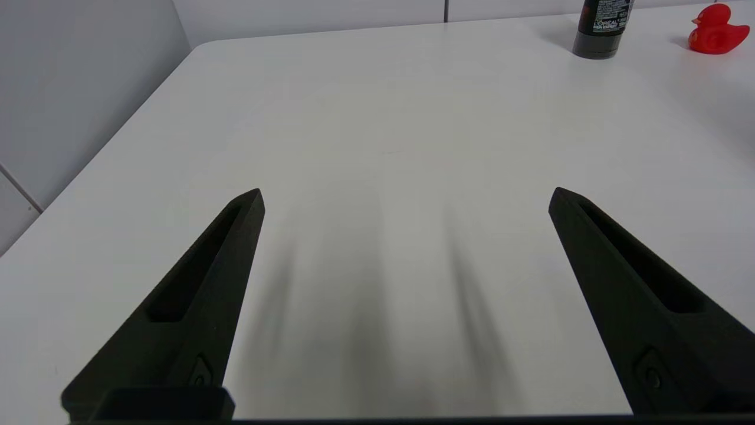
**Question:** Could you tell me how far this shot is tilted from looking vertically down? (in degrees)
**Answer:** 48°

